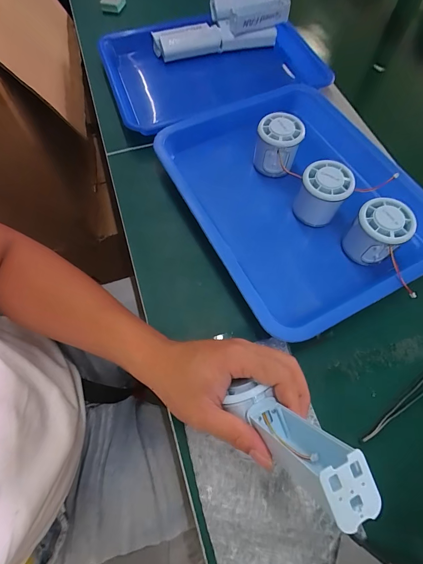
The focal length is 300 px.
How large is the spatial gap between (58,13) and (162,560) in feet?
4.175

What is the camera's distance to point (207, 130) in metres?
0.429

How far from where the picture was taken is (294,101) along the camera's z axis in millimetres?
448

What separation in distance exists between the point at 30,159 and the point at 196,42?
34.4 centimetres

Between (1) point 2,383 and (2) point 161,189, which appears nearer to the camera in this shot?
(1) point 2,383

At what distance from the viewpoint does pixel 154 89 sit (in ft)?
2.174

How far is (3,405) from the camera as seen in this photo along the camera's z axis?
27.7cm

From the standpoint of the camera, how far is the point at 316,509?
255mm

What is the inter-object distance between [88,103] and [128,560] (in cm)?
108.8

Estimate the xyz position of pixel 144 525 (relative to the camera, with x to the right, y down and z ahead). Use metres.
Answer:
(-0.084, 0.308, 0.385)

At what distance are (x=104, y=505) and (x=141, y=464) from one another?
59 mm

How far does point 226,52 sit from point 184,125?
23.9cm

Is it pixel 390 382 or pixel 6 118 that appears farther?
pixel 6 118

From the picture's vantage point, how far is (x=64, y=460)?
0.973ft

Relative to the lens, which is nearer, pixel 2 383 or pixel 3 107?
pixel 2 383

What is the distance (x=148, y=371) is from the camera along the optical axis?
10.35 inches

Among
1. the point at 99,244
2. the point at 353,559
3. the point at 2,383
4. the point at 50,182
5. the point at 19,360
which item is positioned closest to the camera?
the point at 353,559

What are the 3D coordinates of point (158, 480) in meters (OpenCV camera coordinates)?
(-0.069, 0.260, 0.398)

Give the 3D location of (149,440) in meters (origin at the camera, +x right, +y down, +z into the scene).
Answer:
(-0.088, 0.227, 0.435)

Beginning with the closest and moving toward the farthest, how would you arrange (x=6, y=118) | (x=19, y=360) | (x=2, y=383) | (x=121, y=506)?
(x=2, y=383) → (x=19, y=360) → (x=121, y=506) → (x=6, y=118)

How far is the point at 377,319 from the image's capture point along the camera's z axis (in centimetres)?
32.1

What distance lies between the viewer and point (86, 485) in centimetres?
37.8

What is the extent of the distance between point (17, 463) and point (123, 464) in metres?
0.171
